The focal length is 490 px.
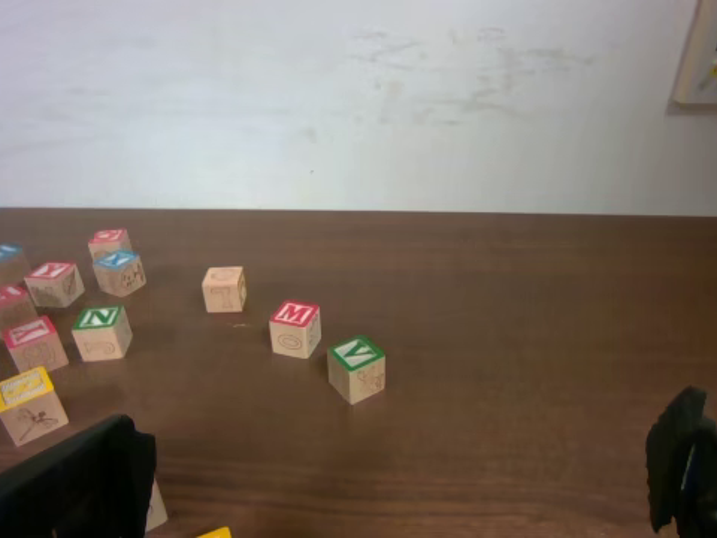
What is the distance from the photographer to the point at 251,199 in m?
0.625

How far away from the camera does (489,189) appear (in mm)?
600

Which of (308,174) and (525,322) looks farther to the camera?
(308,174)

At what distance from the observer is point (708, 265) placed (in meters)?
0.492

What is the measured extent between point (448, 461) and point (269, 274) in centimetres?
26.9

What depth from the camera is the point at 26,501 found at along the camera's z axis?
0.064m

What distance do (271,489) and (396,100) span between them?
1.419 ft

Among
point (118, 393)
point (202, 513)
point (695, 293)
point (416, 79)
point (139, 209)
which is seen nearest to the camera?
point (202, 513)

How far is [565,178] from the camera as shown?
0.587 meters

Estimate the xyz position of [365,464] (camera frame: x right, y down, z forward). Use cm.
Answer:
(0.4, 11.7, 29.1)

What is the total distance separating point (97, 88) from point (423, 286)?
0.439 meters

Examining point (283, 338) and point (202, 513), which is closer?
point (202, 513)

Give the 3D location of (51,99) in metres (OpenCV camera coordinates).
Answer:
(-0.359, -0.199, 0.576)

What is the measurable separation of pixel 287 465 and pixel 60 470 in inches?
9.37

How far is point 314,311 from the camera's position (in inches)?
14.74

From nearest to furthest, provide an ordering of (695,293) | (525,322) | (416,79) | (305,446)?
(305,446)
(525,322)
(695,293)
(416,79)

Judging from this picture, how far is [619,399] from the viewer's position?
1.087 ft

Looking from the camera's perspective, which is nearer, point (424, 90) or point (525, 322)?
point (525, 322)

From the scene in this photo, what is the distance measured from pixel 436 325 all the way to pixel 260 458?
18.3cm

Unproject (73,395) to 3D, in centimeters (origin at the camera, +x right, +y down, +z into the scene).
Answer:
(-20.1, 8.9, 34.8)

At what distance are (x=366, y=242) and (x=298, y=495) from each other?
0.317m

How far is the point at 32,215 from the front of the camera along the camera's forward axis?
62.4 cm

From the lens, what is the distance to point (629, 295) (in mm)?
446
